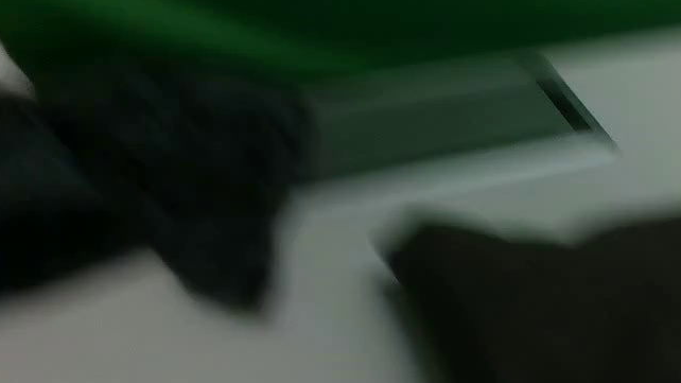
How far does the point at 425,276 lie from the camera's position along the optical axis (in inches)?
20.78

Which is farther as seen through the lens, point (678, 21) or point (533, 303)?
point (678, 21)

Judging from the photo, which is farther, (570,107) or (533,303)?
(570,107)

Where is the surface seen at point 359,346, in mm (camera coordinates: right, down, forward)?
(10, 87, 539)

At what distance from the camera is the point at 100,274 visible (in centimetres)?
61.0

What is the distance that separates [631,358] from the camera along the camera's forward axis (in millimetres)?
460

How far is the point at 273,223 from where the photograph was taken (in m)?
0.609

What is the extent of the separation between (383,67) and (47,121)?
0.840ft

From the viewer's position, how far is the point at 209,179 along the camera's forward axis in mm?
627

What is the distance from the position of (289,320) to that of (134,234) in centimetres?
12.2

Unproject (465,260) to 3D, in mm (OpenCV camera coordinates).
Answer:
(68, 38, 520)

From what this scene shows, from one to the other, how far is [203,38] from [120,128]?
4.46 inches

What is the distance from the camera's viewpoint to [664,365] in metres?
0.455

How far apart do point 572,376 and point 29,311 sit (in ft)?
1.053

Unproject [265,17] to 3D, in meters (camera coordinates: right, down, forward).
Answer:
(-0.054, -0.128, 0.723)

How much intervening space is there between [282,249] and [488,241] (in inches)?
5.63

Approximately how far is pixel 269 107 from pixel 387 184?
9.4cm

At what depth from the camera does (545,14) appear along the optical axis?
0.772 meters

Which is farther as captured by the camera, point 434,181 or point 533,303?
point 434,181

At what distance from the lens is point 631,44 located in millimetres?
781

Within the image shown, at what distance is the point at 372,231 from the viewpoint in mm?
617
